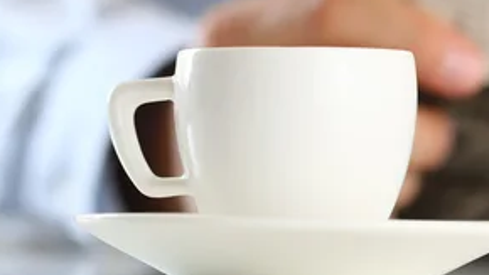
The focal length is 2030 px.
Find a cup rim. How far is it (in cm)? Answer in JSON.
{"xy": [292, 49], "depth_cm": 64.5}
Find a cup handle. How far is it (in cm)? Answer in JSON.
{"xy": [130, 135], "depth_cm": 69.1}
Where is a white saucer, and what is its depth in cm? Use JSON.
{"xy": [300, 248], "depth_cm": 60.9}
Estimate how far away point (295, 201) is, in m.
0.65
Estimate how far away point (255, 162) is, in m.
0.65
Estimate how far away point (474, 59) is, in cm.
92.7
